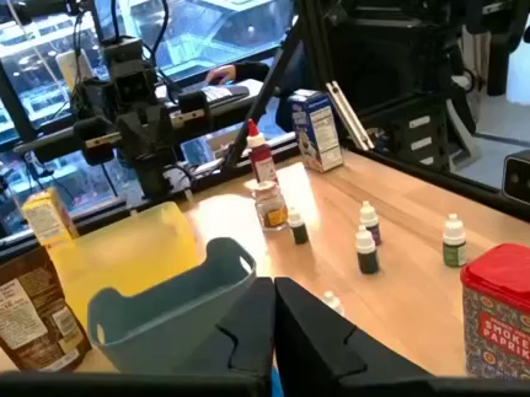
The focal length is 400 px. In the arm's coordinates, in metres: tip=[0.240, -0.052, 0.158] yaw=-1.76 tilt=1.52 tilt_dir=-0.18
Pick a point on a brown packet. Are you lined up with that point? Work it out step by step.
Brown packet: pixel (12, 296)
Going straight down, the gripper lands: below the picture
Gap right in the picture: about -0.240 m
Gap up in the picture: about 0.212 m
Picture right, in the arm's axes = (cos(yaw), sin(yaw)) = (cos(-1.76), sin(-1.76)) = (-0.188, -0.982)
Picture up, in the arm's axes = (-sin(yaw), cos(yaw)) = (0.982, -0.188)
Move = gap right * picture right + gap up * picture up = -0.240 * (-0.188, -0.982) + 0.212 * (0.982, -0.188) = (0.253, 0.196) m
Target = tip + move = (0.240, -0.052) + (0.253, 0.196) = (0.493, 0.144) m
Length of the move = sqrt(0.253^2 + 0.196^2) = 0.320 m
Lined up (within 0.02 m)? 0.320 >= 0.02, so no
